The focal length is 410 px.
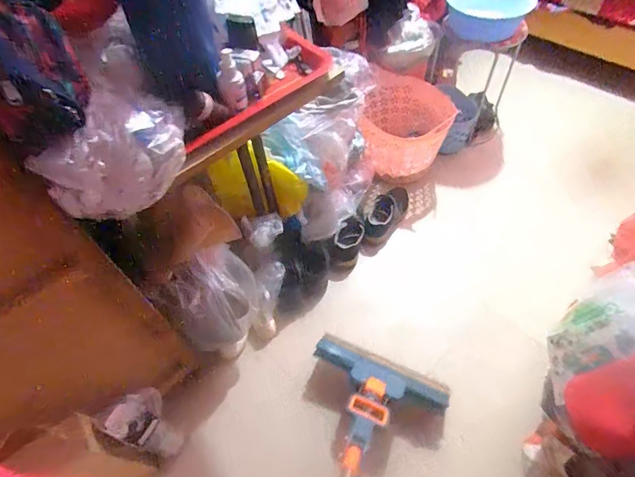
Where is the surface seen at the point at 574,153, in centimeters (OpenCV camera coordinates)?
(113.8, -37.6, 179.2)

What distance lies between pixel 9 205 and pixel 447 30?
5.532 feet

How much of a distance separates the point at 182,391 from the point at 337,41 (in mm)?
1347

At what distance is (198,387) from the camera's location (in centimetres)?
111.3

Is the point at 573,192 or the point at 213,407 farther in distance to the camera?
the point at 573,192

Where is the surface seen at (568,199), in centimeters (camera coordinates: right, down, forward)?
(108.0, -16.7, 174.7)

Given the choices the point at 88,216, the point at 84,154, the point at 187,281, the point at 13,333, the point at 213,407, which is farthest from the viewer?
the point at 213,407

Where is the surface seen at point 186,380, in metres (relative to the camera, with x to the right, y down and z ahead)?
(-0.353, 0.383, 1.093)

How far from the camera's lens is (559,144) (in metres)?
1.804

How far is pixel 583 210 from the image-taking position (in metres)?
1.732

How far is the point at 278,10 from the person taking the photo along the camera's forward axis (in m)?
0.807

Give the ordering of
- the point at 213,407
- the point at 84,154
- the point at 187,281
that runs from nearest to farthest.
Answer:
the point at 84,154, the point at 187,281, the point at 213,407

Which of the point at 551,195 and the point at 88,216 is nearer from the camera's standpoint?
the point at 88,216

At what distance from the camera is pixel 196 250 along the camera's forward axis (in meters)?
0.974

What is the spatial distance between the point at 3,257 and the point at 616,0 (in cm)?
233.5

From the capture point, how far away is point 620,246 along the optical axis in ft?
3.252

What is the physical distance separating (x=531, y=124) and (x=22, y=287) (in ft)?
6.478

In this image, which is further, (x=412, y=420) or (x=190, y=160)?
(x=412, y=420)

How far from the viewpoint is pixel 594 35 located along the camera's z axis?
1.836 meters

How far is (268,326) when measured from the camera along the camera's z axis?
1.292 m

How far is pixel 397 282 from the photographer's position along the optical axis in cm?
148.4

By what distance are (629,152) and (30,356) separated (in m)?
2.157

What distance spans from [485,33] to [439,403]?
138.0 centimetres
